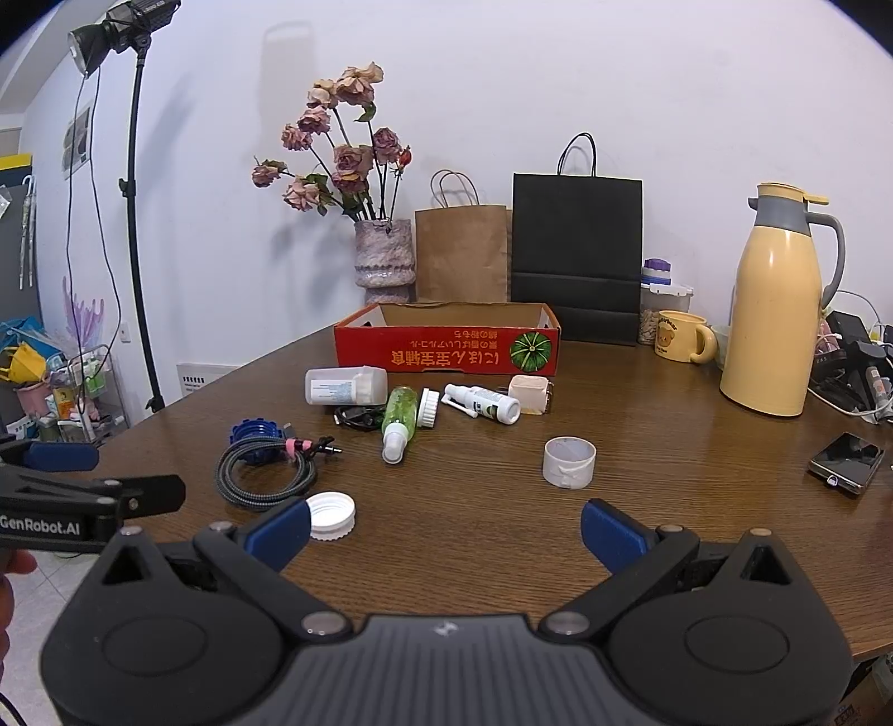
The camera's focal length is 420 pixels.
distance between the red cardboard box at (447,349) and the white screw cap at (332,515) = 355 mm
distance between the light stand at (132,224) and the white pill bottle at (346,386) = 828 mm
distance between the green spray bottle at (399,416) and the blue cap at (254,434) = 150 mm
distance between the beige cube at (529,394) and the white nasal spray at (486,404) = 52 mm
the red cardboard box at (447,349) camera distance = 588 mm
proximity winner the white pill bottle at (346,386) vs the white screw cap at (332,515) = The white screw cap
